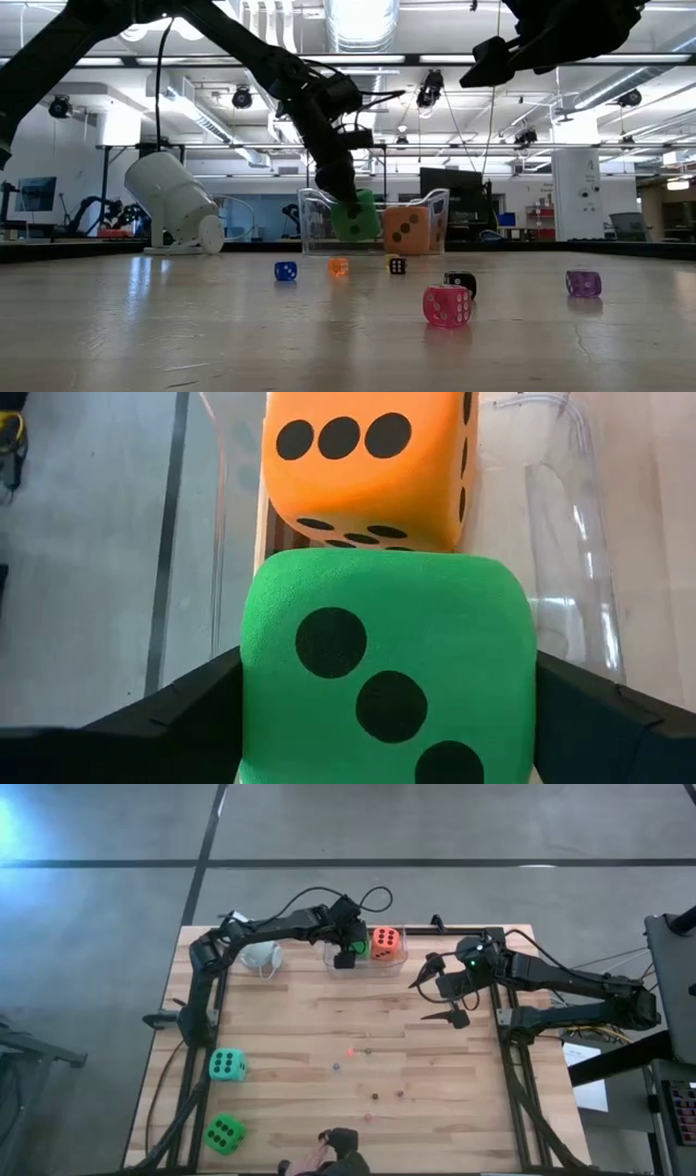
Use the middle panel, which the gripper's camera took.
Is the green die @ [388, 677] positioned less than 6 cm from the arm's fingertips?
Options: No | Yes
Yes
